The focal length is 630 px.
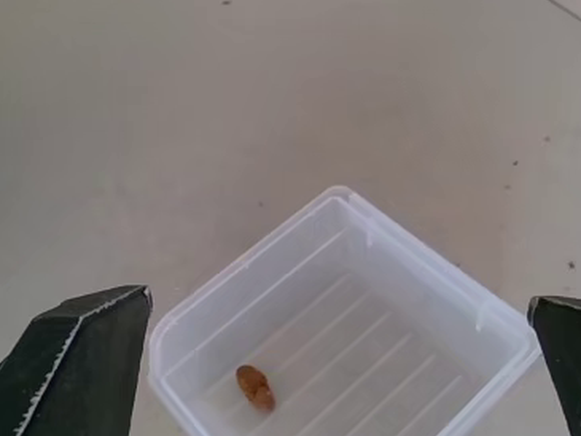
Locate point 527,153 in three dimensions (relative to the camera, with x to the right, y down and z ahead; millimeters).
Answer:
(121, -33, 322)

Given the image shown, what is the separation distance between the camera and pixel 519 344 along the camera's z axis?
23.8 cm

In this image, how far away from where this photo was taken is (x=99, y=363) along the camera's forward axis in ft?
0.26

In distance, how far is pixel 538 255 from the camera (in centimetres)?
28.5

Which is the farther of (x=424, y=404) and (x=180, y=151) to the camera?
(x=180, y=151)

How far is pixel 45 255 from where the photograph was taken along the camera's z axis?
0.33 m

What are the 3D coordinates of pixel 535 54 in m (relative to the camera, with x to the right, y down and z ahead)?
(0.140, -0.093, 0.363)

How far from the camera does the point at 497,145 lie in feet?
1.07

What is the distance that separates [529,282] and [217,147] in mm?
180

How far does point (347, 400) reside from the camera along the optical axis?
25.9cm

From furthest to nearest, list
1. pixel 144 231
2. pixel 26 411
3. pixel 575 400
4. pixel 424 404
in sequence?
pixel 144 231 > pixel 424 404 > pixel 575 400 > pixel 26 411

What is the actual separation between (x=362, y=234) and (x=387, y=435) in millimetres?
85

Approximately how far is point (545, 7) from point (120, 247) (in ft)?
0.95

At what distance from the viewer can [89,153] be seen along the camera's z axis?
0.37 metres

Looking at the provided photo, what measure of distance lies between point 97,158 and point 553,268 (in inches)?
9.88

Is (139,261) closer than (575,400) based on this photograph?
No

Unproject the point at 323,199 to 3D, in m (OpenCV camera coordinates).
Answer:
(0.015, -0.008, 0.277)

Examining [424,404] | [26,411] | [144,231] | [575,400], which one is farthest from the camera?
[144,231]

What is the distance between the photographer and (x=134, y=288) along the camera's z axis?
10.3 centimetres

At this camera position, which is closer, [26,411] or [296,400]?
[26,411]

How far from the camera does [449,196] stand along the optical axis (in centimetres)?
31.4

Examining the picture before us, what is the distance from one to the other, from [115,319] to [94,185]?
281mm

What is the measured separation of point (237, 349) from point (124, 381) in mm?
189
